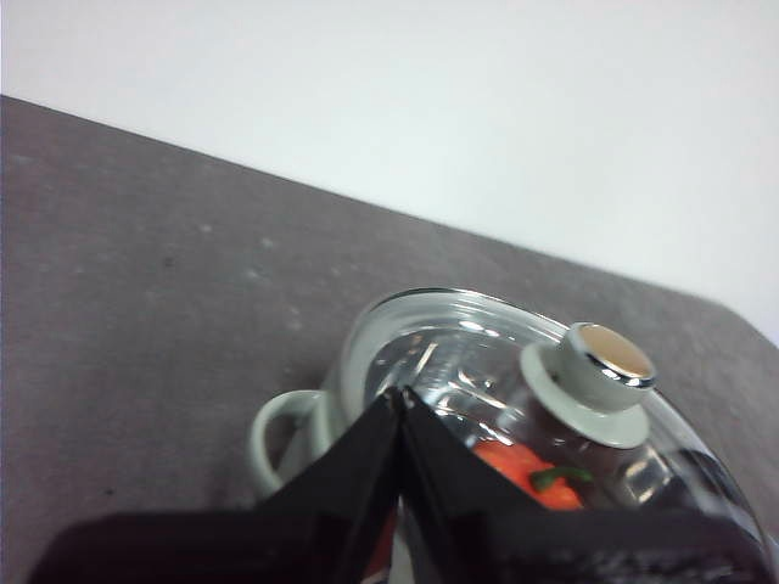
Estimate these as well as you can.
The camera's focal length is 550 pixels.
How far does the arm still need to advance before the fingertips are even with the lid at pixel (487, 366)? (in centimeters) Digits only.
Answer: 22.2
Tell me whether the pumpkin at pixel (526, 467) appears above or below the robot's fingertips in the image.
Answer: below
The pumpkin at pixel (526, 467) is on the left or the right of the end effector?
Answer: right
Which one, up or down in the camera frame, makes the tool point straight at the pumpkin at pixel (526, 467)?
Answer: down
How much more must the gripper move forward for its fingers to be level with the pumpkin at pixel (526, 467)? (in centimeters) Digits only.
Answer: 14.8
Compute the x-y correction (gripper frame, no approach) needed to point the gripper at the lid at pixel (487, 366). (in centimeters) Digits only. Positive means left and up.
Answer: [-6.1, -10.9]
